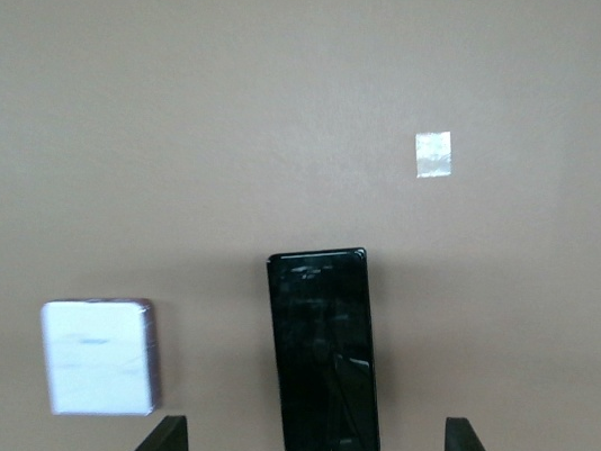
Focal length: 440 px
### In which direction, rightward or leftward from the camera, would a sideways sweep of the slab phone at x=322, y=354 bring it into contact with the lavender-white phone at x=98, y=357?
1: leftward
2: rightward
1

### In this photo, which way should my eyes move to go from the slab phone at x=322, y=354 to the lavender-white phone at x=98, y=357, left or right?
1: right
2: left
2

